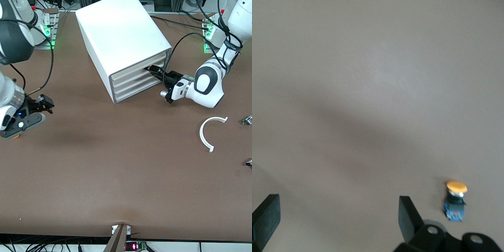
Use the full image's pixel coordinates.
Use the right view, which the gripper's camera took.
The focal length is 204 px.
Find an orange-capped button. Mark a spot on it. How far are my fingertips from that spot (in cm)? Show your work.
Where the fingertips would meet: at (341, 200), depth ≈ 16.4 cm
Orange-capped button: at (455, 200), depth ≈ 43.4 cm
Forward = object depth - fingertip depth = 43.4 - 16.4 = 27.0 cm
Right of the fingertips ≈ 22.9 cm
Down from the fingertips ≈ 9.9 cm
Total distance = √(forward² + right² + down²) = √(27.0² + 22.9² + 9.9²) = 36.8 cm
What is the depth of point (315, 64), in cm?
43.9
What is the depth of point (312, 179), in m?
0.483
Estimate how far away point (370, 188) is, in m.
0.472
